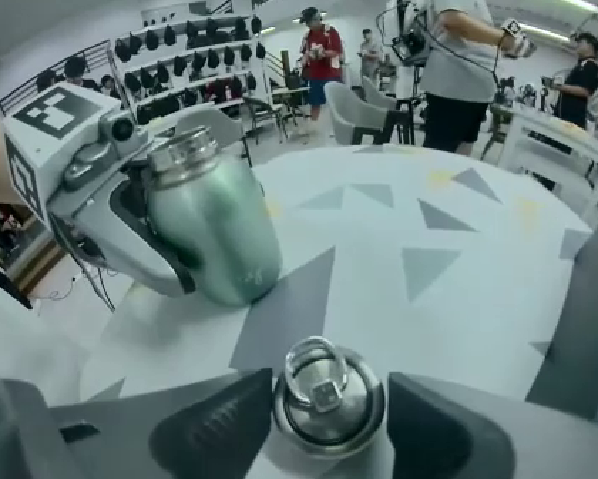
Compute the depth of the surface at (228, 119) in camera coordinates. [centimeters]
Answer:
119.4
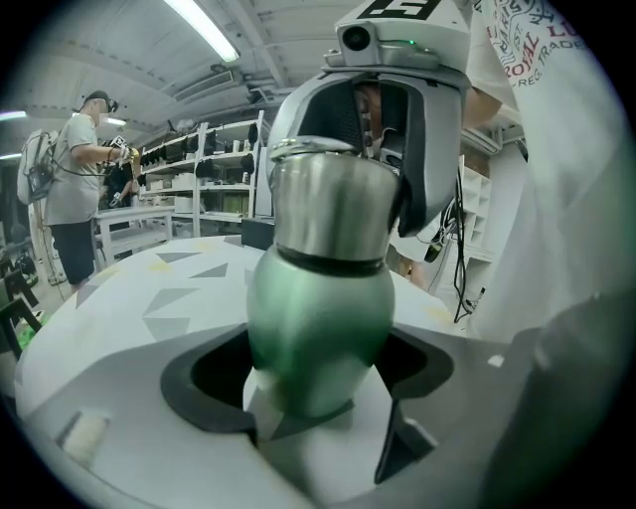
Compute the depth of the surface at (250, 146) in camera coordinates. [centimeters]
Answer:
152.9
